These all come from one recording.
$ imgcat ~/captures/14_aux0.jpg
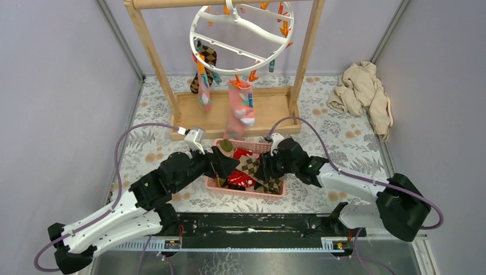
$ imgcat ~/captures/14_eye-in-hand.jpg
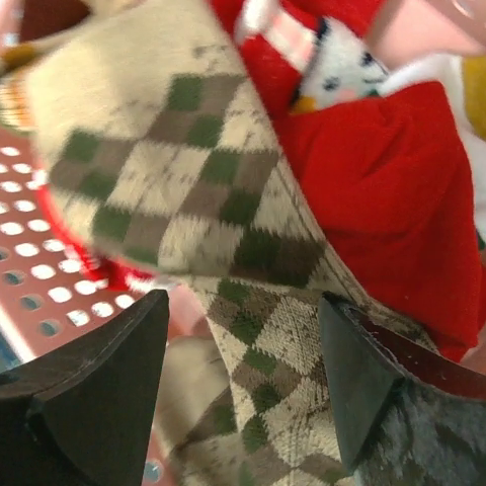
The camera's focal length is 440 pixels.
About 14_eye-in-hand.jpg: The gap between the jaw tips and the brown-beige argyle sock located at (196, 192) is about 1.6 in.
